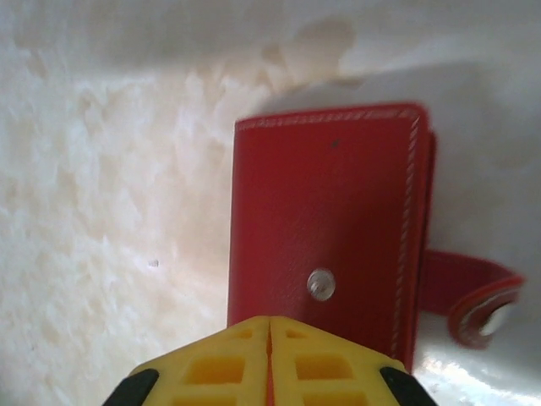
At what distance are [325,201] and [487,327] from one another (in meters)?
0.06

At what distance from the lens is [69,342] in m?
0.23

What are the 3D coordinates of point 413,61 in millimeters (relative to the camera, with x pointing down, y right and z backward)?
(-49, 48, -111)

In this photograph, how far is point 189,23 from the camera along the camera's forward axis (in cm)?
15.9

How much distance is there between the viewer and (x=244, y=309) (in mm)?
118

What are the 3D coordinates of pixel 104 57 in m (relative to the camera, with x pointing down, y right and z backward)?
(-0.087, -0.097, -0.193)

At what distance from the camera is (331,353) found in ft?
0.23

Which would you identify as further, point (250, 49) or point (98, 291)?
point (98, 291)

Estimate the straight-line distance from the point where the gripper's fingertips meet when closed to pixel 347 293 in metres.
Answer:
0.02

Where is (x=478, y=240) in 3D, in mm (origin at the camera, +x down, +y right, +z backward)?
(11, 66, -105)

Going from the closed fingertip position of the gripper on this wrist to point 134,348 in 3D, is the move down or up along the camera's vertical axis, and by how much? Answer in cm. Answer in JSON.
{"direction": "down", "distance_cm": 4.7}

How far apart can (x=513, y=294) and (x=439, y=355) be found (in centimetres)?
3.2

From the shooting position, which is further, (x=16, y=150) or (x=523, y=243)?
(x=16, y=150)

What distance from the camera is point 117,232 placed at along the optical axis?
195 millimetres

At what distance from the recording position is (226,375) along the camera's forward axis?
72mm

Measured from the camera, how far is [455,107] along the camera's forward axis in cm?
10.6

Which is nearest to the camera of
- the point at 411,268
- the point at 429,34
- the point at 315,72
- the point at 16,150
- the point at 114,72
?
the point at 411,268

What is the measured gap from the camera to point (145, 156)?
179 millimetres

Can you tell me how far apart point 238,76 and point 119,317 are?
155 mm

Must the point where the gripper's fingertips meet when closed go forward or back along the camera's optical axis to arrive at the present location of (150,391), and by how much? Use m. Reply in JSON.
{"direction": "back", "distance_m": 0.036}

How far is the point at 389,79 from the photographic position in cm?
11.6

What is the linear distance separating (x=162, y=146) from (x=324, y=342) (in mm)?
135

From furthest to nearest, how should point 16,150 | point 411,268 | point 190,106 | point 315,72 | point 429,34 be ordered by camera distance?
point 16,150 > point 190,106 > point 315,72 > point 429,34 > point 411,268

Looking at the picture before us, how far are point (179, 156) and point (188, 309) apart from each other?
3.07 inches

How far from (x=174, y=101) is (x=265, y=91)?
5.3 cm

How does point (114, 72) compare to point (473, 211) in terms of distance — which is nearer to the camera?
point (473, 211)

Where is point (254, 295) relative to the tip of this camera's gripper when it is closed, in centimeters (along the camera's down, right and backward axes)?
(-0.5, -0.6, -2.1)
